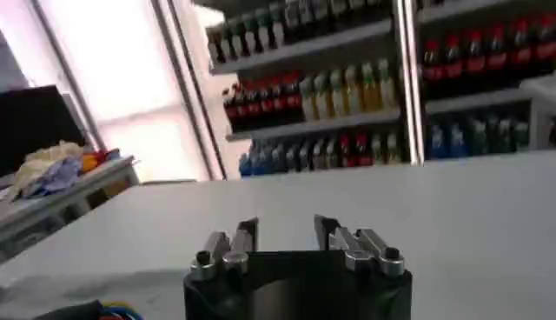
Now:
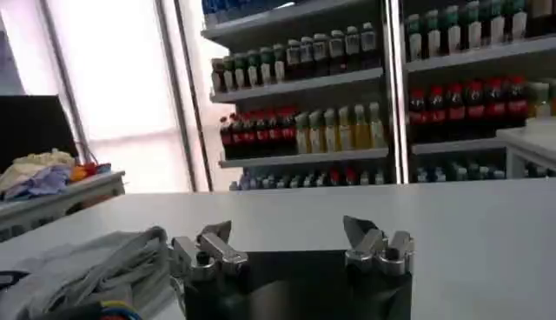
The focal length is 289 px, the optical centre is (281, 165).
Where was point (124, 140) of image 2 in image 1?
[130, 119]
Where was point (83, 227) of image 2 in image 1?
[97, 228]
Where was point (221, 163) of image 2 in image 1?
[228, 137]
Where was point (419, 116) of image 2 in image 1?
[432, 72]
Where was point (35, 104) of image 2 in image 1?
[35, 97]
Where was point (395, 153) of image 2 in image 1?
[408, 113]
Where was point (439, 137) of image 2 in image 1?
[455, 93]
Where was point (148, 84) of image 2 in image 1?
[145, 59]
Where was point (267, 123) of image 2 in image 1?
[270, 92]
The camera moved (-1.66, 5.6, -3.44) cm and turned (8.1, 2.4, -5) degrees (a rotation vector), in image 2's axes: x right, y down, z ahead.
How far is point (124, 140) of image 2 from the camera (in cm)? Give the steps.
Same point in image 1: (130, 119)
Lens distortion: small
Corrected for the turn = (130, 119) rotated by (-8.1, -2.4, 5) degrees = (120, 146)
Parallax in y = 146 - 140 = 6 px, too small to triangulate
Depth by eye ≈ 261.8 cm
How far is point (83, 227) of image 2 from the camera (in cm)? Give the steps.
Same point in image 1: (97, 228)
Lens distortion: small
Corrected for the turn = (97, 228) rotated by (-8.1, -2.4, 5) degrees = (65, 257)
Parallax in y = 257 - 227 = 30 px
Pixels from centre = 257 - 165 = 92 px
Depth = (focal length × move down - pixels from centre × move ahead) / parallax = (289 × 5.6 - 92 × (-3.44)) / 30 = (1618.4 - (-316.48)) / 30 = 1934.88 / 30 = 64.5 cm
